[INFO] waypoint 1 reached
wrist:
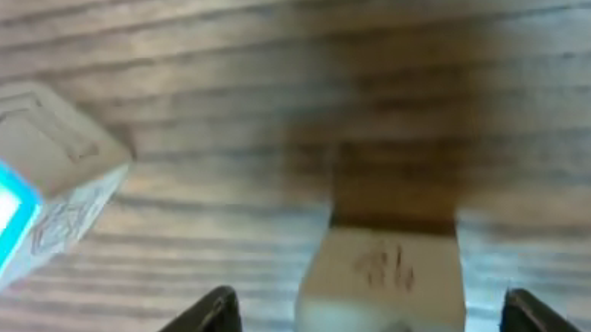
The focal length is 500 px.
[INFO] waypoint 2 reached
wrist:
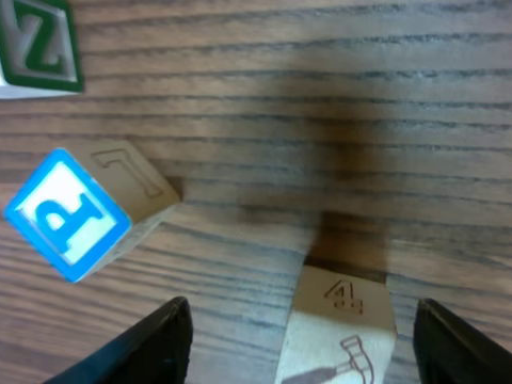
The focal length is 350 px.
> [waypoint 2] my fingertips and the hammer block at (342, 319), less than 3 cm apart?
Yes.
